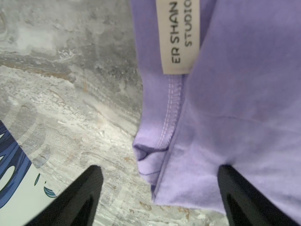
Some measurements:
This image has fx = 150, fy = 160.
For the cream sewn-in tag at [176, 20], what's the left/right correction for the gripper (centimeters)? Format: JSON Use signs: + is right. -> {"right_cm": 0.7}
Along the approach vector, what's the offset from the TCP to the cream sewn-in tag at [176, 20] (centimeters)? Format: JSON -> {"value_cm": 0.9}
